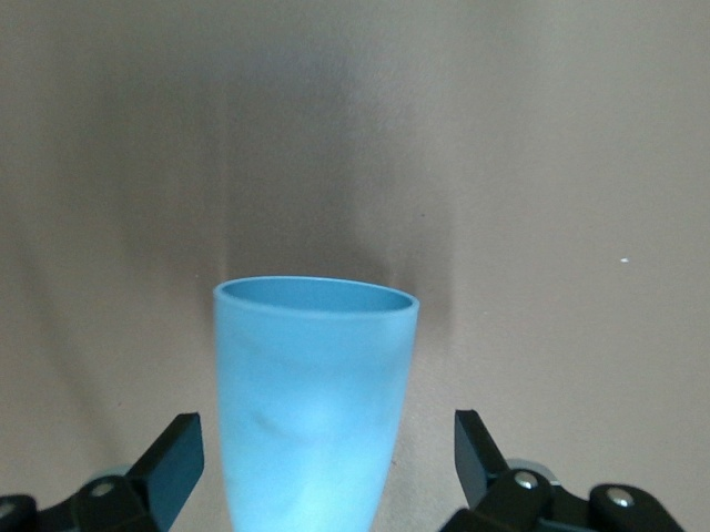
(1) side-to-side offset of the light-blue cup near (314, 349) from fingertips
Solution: Left 0.4 cm.
